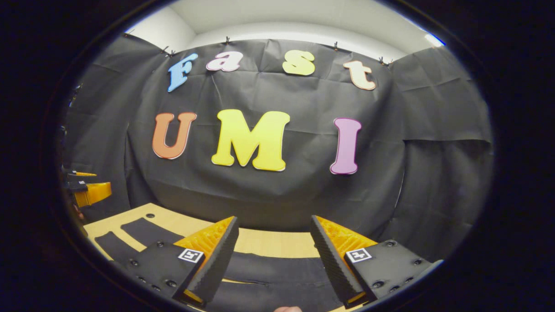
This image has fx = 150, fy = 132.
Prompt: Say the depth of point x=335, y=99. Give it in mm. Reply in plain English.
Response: Relative to the camera, point x=335, y=99 sits at a depth of 702 millimeters.

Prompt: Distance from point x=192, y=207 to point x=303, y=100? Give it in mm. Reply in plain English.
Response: The real-world distance between point x=303, y=100 and point x=192, y=207 is approximately 857 millimeters.

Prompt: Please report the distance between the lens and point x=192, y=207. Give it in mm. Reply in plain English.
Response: Looking through the camera, point x=192, y=207 is about 634 millimeters away.

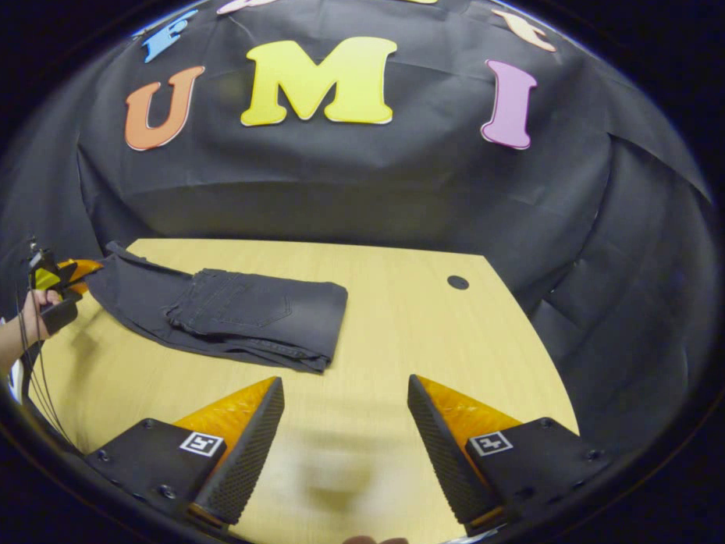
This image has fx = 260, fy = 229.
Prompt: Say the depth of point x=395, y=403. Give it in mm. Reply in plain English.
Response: Relative to the camera, point x=395, y=403 sits at a depth of 299 millimeters.

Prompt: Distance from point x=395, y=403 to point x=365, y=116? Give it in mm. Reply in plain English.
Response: The real-world distance between point x=365, y=116 and point x=395, y=403 is approximately 623 millimeters.

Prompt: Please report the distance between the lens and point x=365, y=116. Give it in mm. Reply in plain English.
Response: Looking through the camera, point x=365, y=116 is about 462 millimeters away.

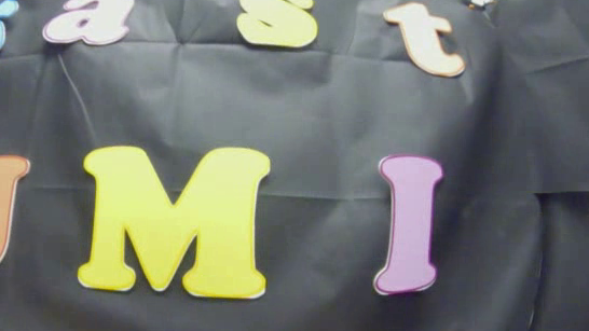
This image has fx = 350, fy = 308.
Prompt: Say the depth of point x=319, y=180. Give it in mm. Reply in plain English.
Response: Relative to the camera, point x=319, y=180 sits at a depth of 664 millimeters.

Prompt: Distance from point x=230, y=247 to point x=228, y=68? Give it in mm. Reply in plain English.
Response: The real-world distance between point x=228, y=68 and point x=230, y=247 is approximately 429 millimeters.

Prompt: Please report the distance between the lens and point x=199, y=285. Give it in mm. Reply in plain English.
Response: Looking through the camera, point x=199, y=285 is about 549 millimeters away.

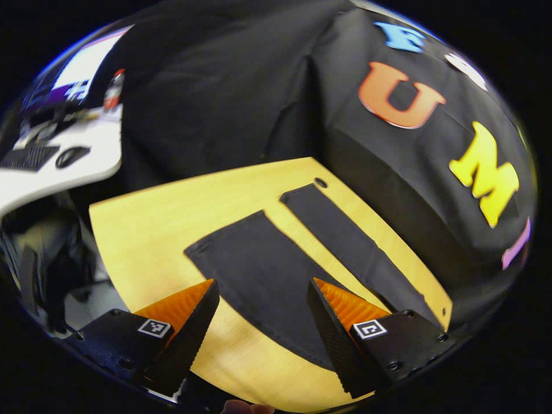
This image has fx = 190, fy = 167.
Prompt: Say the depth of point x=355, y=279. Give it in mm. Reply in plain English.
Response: Relative to the camera, point x=355, y=279 sits at a depth of 317 millimeters.

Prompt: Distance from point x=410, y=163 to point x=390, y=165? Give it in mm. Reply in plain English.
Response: The real-world distance between point x=390, y=165 and point x=410, y=163 is approximately 81 millimeters.

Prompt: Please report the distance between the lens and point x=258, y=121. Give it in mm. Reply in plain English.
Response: Looking through the camera, point x=258, y=121 is about 732 millimeters away.

